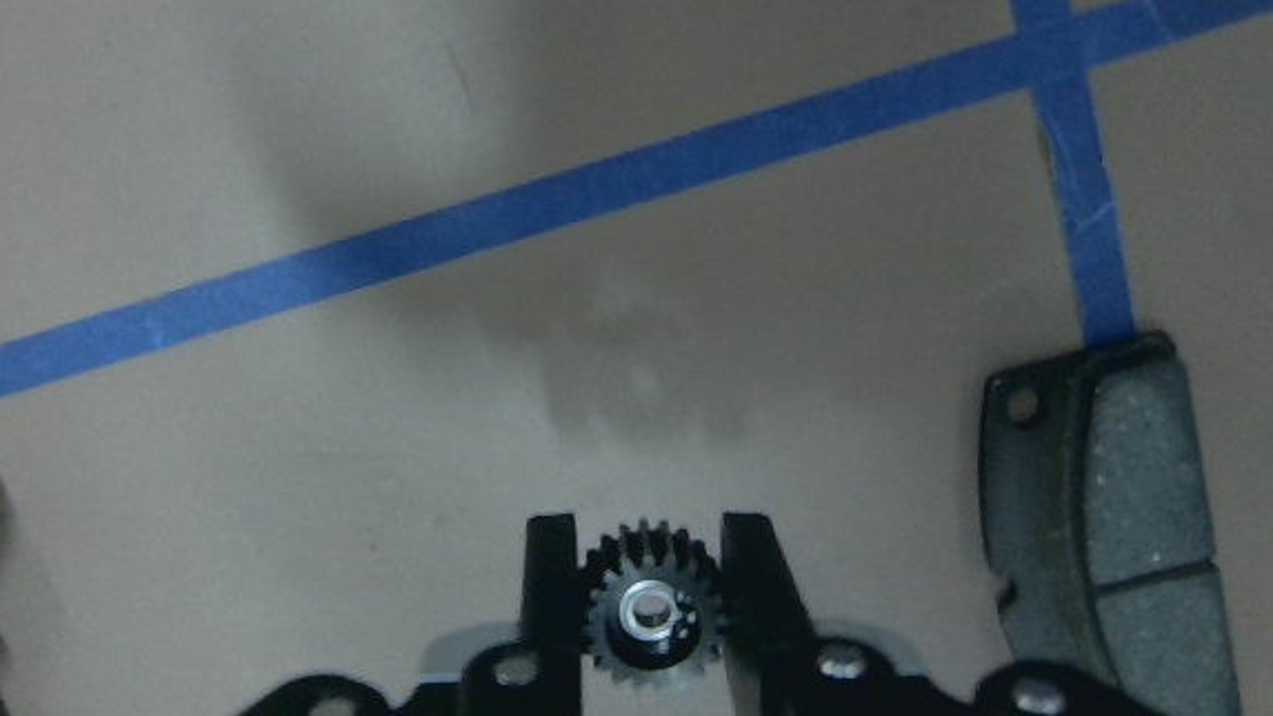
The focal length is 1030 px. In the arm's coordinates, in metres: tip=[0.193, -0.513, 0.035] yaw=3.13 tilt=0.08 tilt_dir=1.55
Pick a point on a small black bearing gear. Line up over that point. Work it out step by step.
Small black bearing gear: at (647, 623)
Where the gripper would land: (647, 578)
Offset right in the image ≈ 0.000 m
Offset up in the image ≈ -0.003 m
Image right, in the arm's axes = (cos(yaw), sin(yaw)) = (cos(3.13), sin(3.13)) = (-1.000, 0.012)
Image up, in the arm's axes = (-sin(yaw), cos(yaw)) = (-0.012, -1.000)
Move = offset right × image right + offset up × image up = 0.000 × (-1.000, 0.012) + (-0.003) × (-0.012, -1.000) = (0.000, 0.003) m
Goal = tip + move = (0.193, -0.513) + (0.000, 0.003) = (0.193, -0.510) m
Length of the move = √(0.000² + 0.003²) = 0.003 m
Lined up already (within 0.02 m)? 0.003 < 0.02, so yes
